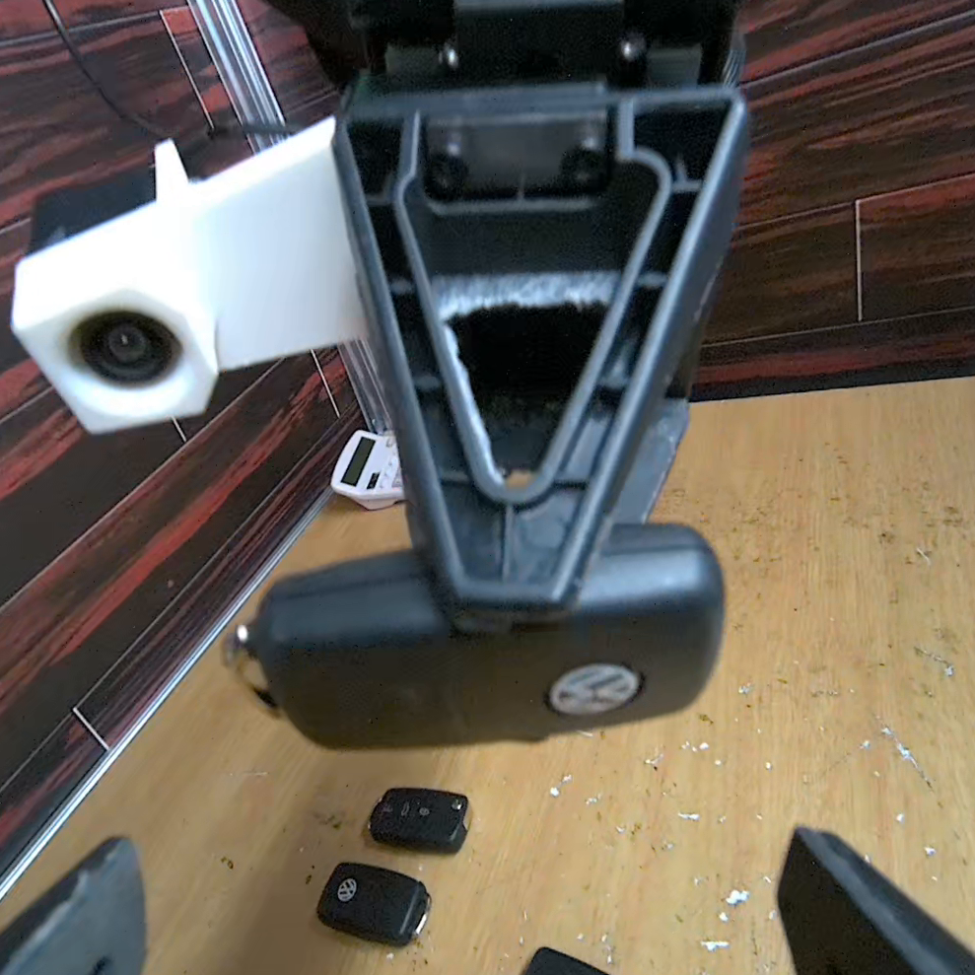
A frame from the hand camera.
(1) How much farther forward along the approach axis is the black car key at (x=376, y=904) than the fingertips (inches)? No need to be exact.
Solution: 7
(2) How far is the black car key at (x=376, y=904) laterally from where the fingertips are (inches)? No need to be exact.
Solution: 2 to the left
